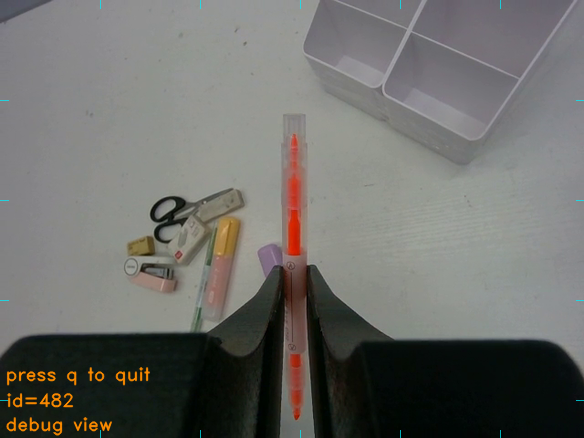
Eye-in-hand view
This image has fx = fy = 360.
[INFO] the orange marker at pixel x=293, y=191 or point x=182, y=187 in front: orange marker at pixel x=293, y=191
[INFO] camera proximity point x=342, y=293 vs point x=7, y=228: point x=342, y=293
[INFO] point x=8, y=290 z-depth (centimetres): 52.8
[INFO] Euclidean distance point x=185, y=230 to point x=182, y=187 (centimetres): 6.3
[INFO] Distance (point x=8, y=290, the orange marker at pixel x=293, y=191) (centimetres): 59.8
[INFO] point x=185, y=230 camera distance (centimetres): 42.3
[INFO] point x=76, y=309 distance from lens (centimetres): 47.8
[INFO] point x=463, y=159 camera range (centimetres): 33.2
